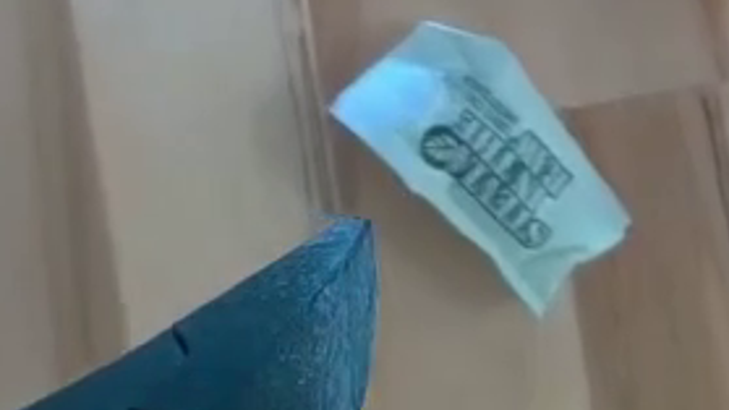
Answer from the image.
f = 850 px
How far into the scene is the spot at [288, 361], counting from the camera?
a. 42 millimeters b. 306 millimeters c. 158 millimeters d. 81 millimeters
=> d.
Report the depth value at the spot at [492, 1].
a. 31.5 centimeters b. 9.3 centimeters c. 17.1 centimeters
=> c.
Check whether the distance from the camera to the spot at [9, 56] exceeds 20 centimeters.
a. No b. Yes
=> a.
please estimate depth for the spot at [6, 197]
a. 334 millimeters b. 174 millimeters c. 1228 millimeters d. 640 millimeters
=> b.
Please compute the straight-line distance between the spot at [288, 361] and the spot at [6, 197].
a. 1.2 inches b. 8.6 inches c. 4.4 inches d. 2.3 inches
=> c.
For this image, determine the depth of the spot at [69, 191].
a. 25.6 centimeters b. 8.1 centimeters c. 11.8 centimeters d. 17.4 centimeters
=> d.
